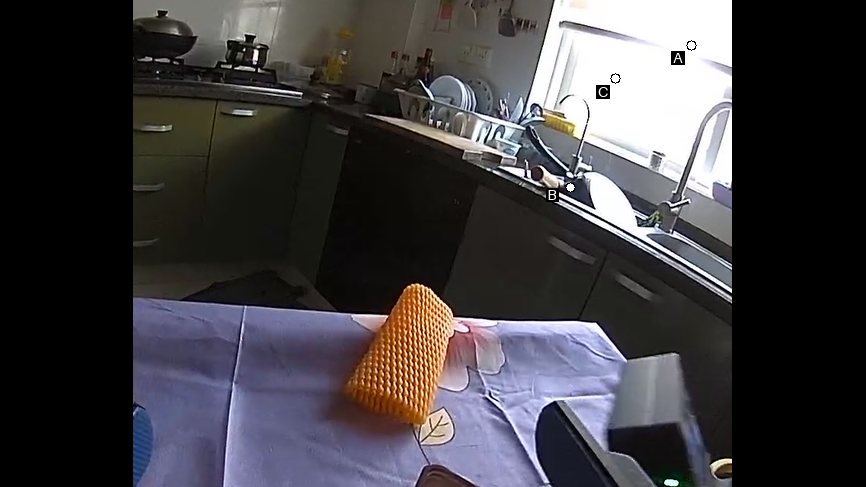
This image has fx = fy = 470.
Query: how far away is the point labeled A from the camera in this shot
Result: It's roughly 1.34 m from the lens.
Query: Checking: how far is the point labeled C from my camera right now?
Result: The point labeled C sits about 1.58 m away.
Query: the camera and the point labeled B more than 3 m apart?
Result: No.
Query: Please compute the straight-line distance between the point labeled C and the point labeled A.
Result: That's roughly 0.34 m.
